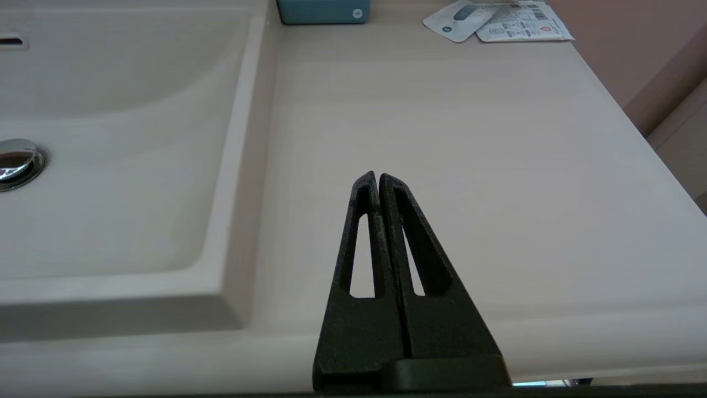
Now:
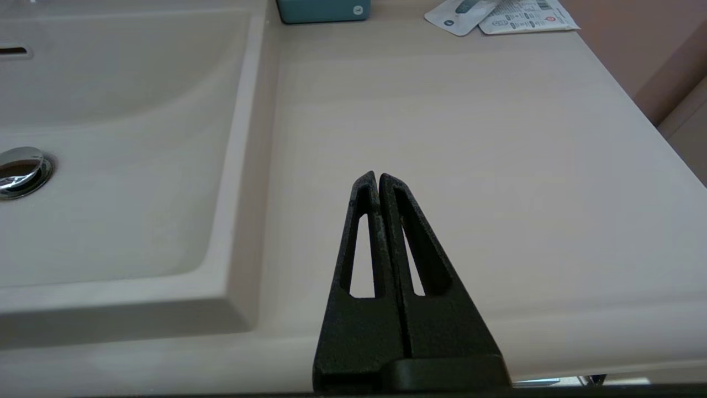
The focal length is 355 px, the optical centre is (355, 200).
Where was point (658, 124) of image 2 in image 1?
[648, 134]
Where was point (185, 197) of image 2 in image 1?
[180, 193]
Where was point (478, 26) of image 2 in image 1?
[475, 34]
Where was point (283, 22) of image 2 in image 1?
[282, 23]
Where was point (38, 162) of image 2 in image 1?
[31, 155]
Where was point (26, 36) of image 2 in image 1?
[22, 27]
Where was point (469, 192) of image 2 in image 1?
[463, 196]
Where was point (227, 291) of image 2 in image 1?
[222, 288]
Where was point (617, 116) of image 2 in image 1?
[608, 126]
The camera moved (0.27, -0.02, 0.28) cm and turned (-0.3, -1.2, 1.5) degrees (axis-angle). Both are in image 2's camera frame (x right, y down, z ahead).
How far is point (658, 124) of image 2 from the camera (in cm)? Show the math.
Match in image 1: (648, 134)
Lens distortion: small
Without the rotation = (648, 134) rotated by (0.3, 1.2, -1.5) degrees = (659, 123)
Shift in x = 659 - 658 = 1 px, too small to triangulate
Depth by eye ≈ 75.1 cm
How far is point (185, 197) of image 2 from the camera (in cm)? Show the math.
Match in image 1: (180, 193)
Lens distortion: small
Without the rotation = (180, 193) rotated by (0.3, 1.2, -1.5) degrees = (189, 196)
Shift in x = 189 - 185 = 4 px, too small to triangulate
Depth by eye ≈ 34.5 cm
